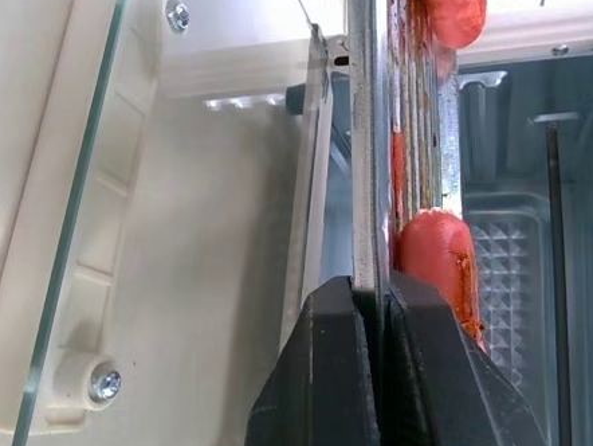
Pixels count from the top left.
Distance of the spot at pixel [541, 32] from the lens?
about 10.4 inches
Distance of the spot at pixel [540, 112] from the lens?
about 12.7 inches
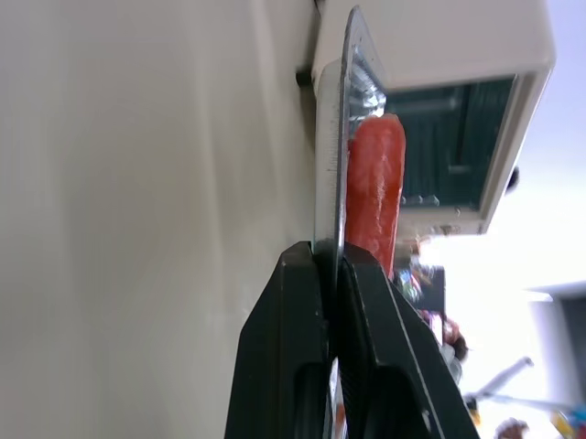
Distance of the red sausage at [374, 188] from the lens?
about 4.5 inches
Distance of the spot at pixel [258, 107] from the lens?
about 9.7 inches
